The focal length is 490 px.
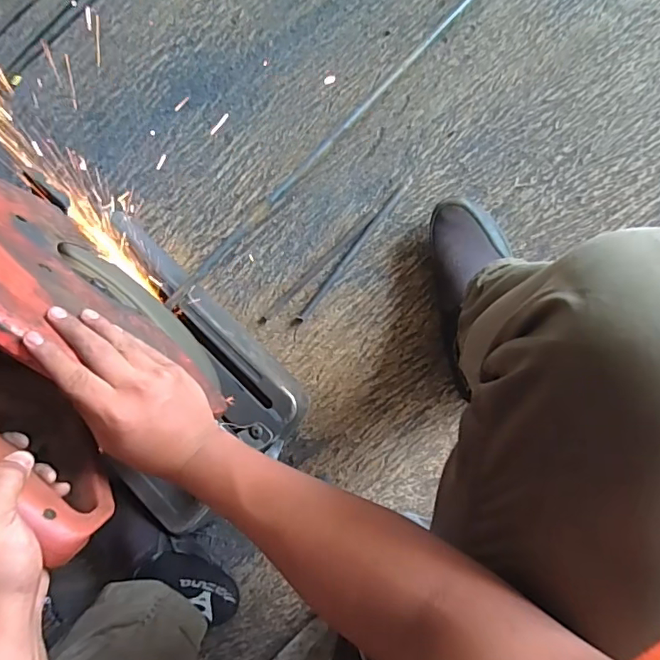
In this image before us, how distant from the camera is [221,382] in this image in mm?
663

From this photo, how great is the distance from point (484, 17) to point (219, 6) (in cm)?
41.4

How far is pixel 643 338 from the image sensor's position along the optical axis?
0.195 meters

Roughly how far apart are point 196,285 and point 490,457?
52.4cm

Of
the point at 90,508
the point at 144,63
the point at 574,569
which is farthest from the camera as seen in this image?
the point at 144,63

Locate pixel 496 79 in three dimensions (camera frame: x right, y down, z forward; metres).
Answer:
(0.239, -0.360, 0.709)

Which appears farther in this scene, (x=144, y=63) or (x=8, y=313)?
(x=144, y=63)

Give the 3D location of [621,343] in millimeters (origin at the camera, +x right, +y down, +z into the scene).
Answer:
(117, 6, 198)

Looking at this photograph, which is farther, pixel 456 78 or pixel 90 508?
pixel 456 78

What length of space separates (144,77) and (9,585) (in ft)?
2.507

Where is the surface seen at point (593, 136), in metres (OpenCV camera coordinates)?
(0.362, -0.266, 0.679)

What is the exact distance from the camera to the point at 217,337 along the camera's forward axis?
0.680 meters

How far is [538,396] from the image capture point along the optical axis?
0.229 metres

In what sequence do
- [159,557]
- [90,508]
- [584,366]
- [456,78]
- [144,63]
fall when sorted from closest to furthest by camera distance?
[584,366] → [90,508] → [159,557] → [456,78] → [144,63]

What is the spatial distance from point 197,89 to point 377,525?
742mm

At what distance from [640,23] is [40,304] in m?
0.819

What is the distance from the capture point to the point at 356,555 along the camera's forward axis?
0.287 metres

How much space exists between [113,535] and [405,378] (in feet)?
1.566

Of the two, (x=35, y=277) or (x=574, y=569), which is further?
(x=35, y=277)

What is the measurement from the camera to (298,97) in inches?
29.80

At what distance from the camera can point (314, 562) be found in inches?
11.89

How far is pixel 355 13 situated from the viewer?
2.465 feet

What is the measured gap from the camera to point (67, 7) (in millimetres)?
838
